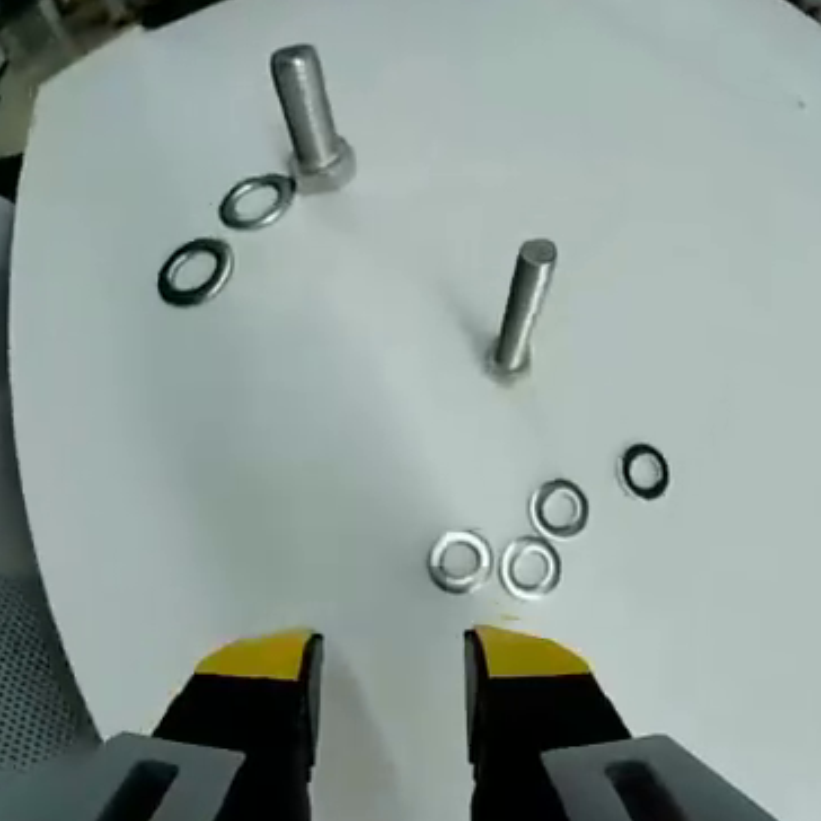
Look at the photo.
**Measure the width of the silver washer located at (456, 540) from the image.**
1.9 centimeters.

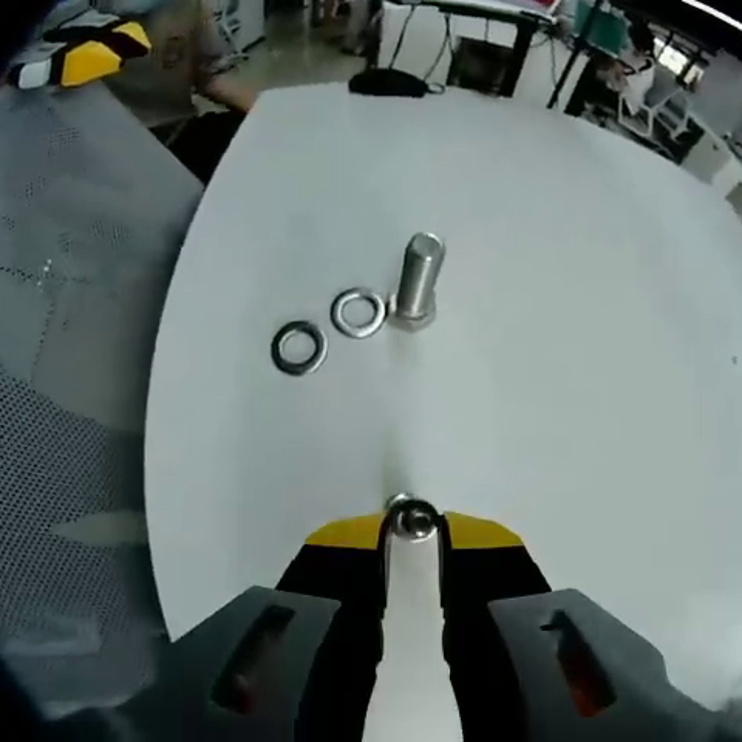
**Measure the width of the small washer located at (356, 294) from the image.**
3.5 centimeters.

